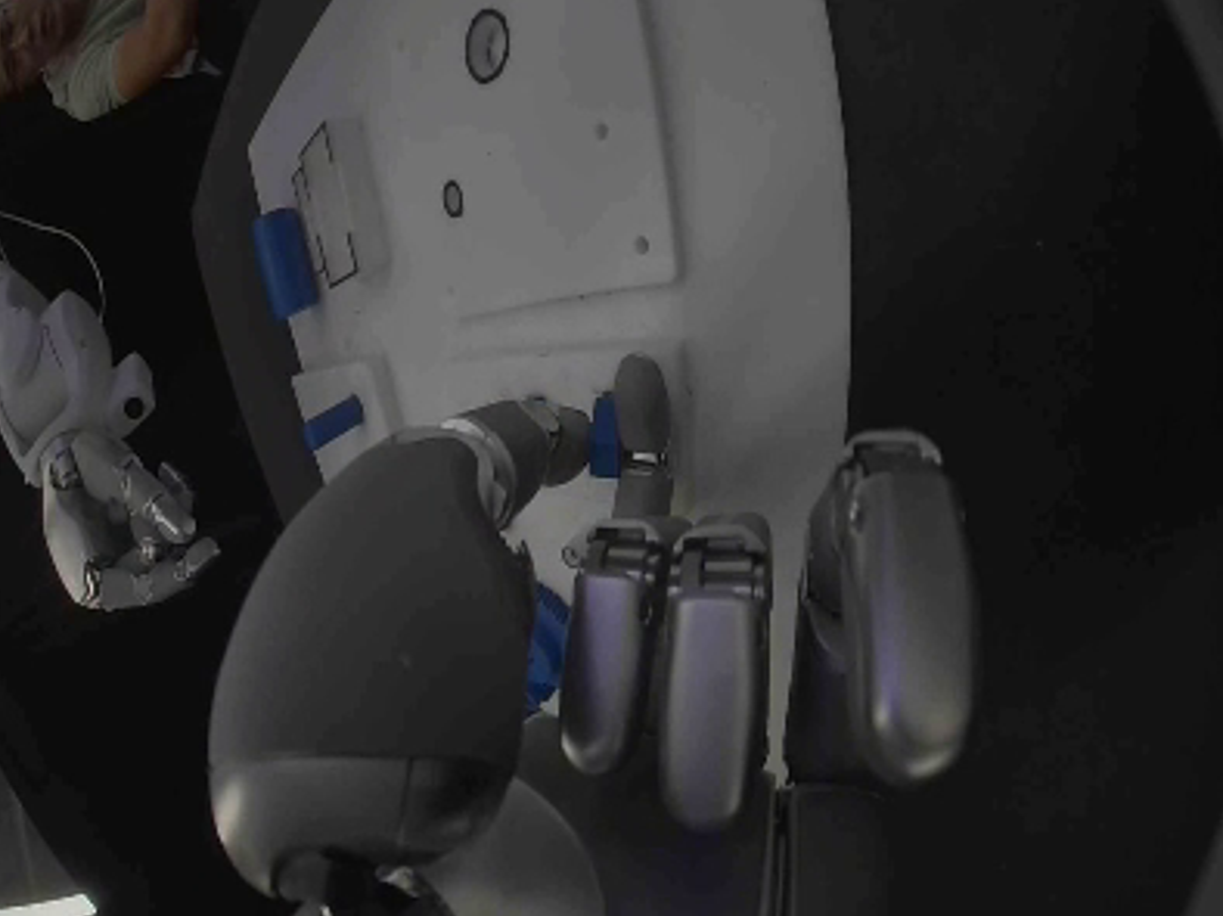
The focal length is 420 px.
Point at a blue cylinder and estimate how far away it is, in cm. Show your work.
Pixel: (280, 240)
Endpoints: (273, 213), (297, 313)
Size in pixels = sqrt((297 - 273)^2 + (313 - 213)^2) = 103 px
Physical size: about 5.8 cm
Distance from the camera = focal length * physical size / size in pixels = 420 * 5.8 / 103 = 23.7 cm
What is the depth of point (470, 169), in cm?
14.2
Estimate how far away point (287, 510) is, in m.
0.580
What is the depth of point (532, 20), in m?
0.106
